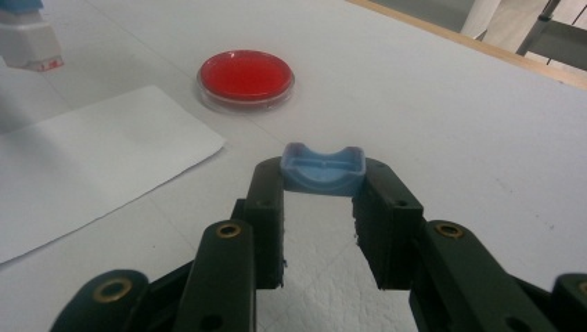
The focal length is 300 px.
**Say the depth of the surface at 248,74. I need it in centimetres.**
I'd estimate 25.1 cm.

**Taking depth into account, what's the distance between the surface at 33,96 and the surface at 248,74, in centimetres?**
~16.3 cm

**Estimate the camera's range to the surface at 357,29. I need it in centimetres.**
37.1 cm or so.

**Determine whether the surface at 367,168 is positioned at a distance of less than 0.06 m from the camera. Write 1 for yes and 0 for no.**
0

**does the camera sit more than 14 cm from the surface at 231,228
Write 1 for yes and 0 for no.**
0

